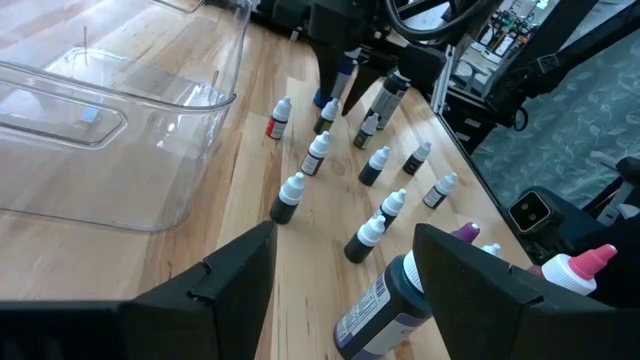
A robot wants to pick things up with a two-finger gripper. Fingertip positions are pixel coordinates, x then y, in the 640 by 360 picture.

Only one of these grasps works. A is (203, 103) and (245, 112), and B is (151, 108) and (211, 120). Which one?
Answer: A

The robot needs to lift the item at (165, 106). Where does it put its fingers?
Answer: [[152, 117], [157, 97]]

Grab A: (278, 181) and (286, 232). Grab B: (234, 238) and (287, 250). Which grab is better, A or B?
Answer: A

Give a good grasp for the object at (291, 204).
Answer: [[267, 202], [301, 206]]

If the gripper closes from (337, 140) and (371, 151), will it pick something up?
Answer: No

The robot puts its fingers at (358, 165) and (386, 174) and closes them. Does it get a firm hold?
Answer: Yes

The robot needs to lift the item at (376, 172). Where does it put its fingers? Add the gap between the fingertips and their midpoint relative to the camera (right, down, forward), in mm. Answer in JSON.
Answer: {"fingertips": [[359, 168], [385, 171]], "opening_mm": 36, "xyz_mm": [55, -14, 358]}

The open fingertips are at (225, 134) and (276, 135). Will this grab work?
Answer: No

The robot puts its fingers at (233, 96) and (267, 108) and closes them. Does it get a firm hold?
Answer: No

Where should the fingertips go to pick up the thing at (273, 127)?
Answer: [[260, 117], [294, 131]]

